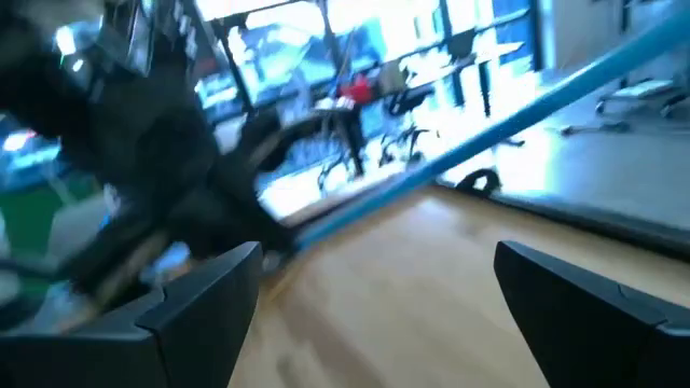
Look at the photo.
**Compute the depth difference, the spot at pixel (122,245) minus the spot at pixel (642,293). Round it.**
The spot at pixel (122,245) is 13 centimetres farther back.

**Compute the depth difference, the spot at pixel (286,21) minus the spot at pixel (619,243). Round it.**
The spot at pixel (286,21) is 286 centimetres farther back.

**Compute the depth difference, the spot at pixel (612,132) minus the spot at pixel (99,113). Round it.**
The spot at pixel (612,132) is 261 centimetres farther back.

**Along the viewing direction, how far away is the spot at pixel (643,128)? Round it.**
It's about 271 centimetres away.

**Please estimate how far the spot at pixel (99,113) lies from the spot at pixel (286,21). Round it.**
Around 349 centimetres.

